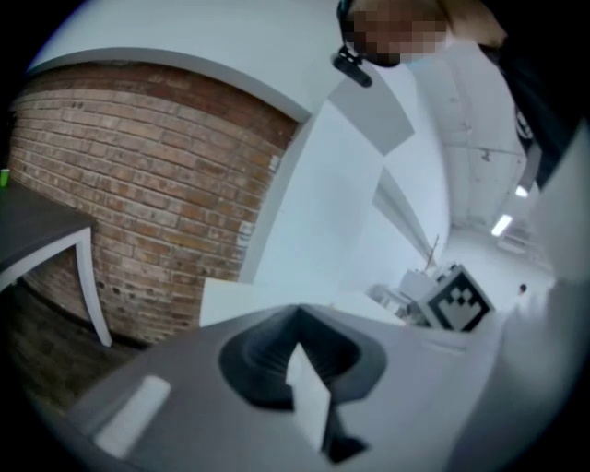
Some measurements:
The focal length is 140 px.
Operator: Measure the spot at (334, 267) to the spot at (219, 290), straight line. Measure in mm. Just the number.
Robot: 453
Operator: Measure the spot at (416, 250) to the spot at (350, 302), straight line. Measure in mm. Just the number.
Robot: 1989
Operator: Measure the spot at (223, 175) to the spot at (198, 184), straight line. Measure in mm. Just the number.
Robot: 100
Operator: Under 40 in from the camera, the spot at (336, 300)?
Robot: yes
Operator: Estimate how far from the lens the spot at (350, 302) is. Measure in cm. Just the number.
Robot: 57.9
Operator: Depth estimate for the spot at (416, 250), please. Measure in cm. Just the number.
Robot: 174.9
